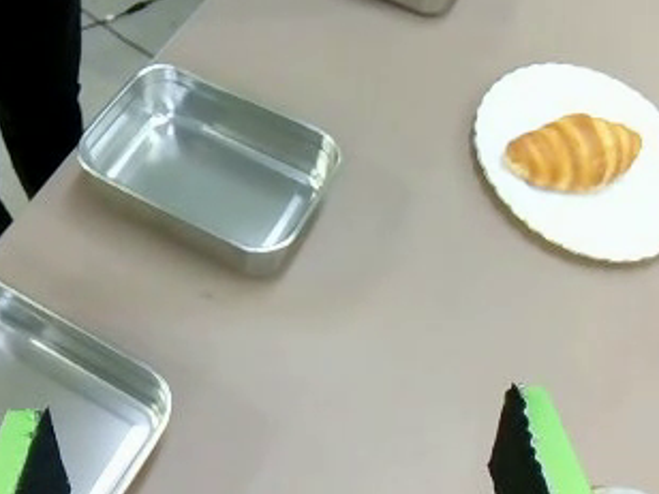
How far away from the viewer does the table at (x=392, y=398) sit?
1) 29.7 centimetres
2) 104.4 centimetres
3) 195.9 centimetres
4) 55.7 centimetres

4) 55.7 centimetres

Tell me how far into the scene pixel (x=606, y=471) sits, measured from the camera.
1) 28.4 centimetres
2) 54.8 centimetres

2) 54.8 centimetres

Could you estimate how far pixel (x=379, y=289) is from the camera?
1) 60.1 centimetres
2) 11.7 centimetres
3) 34.8 centimetres
4) 20.2 centimetres

1) 60.1 centimetres

Is pixel (x=13, y=296) nearer the camera than pixel (x=437, y=150), or is it the reverse?
1) pixel (x=13, y=296)
2) pixel (x=437, y=150)

1) pixel (x=13, y=296)

Depth of pixel (x=324, y=353) from the viewer?
1) 56.8 centimetres
2) 26.3 centimetres

1) 56.8 centimetres

I'd like the distance from the camera to pixel (x=247, y=379).
1) 111.3 centimetres
2) 54.8 centimetres

2) 54.8 centimetres

Could you estimate how far pixel (x=187, y=471) is from the camera?
1) 32.9 centimetres
2) 50.6 centimetres
3) 77.9 centimetres

2) 50.6 centimetres

